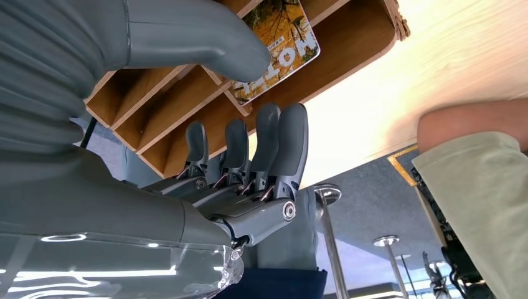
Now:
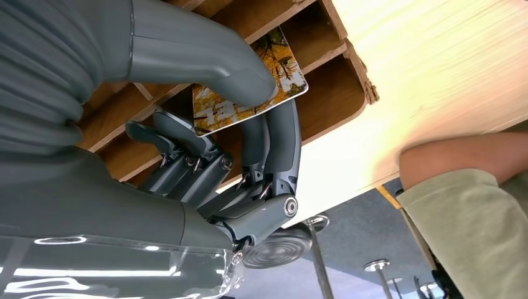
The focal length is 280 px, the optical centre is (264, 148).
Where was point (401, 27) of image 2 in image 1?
out of view
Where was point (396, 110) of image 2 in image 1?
[420, 70]
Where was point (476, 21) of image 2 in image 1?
out of view
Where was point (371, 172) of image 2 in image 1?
[386, 135]
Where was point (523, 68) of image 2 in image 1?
out of view
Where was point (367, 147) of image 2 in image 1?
[387, 108]
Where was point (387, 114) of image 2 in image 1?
[410, 74]
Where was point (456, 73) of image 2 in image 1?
[486, 30]
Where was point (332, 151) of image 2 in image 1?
[351, 111]
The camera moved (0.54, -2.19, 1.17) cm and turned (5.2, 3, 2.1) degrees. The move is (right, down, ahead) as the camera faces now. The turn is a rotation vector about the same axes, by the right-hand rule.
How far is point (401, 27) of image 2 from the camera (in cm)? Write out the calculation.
In image 1: out of view, so can't triangulate
Estimated depth ≈ 23.6 cm
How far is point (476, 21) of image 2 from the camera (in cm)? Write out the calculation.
In image 1: out of view, so can't triangulate
Estimated depth ≈ 23.8 cm
